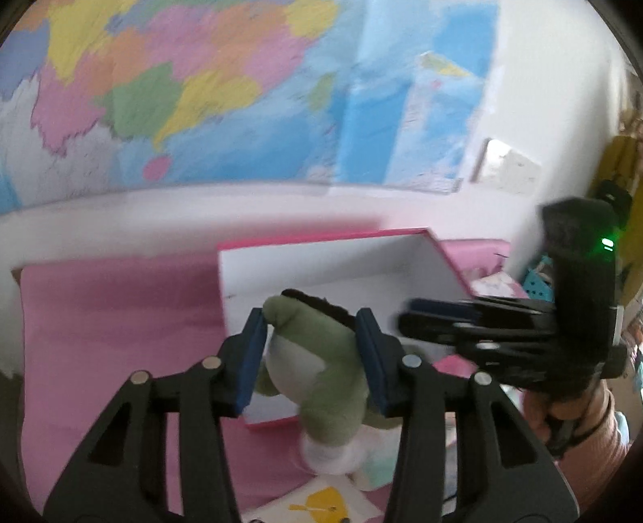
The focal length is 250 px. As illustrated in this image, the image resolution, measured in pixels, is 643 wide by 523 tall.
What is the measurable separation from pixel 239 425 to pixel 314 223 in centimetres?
26.1

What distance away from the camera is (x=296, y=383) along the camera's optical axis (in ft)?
0.345

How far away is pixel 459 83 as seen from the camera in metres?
0.225

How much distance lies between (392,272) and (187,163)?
0.333 m

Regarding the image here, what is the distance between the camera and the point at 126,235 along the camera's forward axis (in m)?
0.250

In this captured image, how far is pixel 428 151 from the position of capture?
0.292 metres

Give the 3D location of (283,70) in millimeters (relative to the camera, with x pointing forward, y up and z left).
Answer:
(183, 179, 34)

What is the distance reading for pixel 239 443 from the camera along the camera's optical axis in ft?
0.626

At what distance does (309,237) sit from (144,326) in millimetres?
244

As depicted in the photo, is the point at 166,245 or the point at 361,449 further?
the point at 166,245

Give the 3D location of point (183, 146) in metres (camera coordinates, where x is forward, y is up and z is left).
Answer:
(0.206, 0.116, 0.139)

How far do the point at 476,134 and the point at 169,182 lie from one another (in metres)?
0.420

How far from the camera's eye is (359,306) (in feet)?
1.120

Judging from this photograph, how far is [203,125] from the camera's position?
0.198 m

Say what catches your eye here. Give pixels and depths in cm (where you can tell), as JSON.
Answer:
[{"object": "open pink box", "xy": [244, 287], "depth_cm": 30.5}, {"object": "pink cloth", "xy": [118, 322], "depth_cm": 24.5}, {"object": "green plush toy", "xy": [321, 362], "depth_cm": 10.6}, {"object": "large coloured map", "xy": [199, 99], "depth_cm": 17.8}, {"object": "yellow-marked pouch", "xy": [321, 500]}]

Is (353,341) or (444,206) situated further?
(444,206)

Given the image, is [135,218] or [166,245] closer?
[135,218]

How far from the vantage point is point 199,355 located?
252mm
